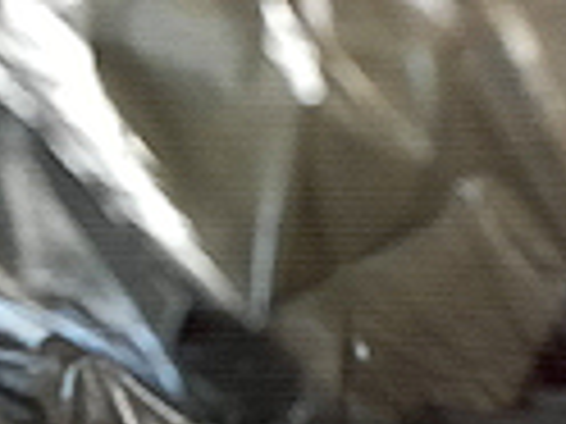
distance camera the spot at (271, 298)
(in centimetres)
12.1 cm.
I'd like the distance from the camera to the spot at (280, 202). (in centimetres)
11.7 cm.
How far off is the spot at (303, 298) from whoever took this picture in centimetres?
12.2 cm.
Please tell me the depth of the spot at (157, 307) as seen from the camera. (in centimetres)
12.8 cm.
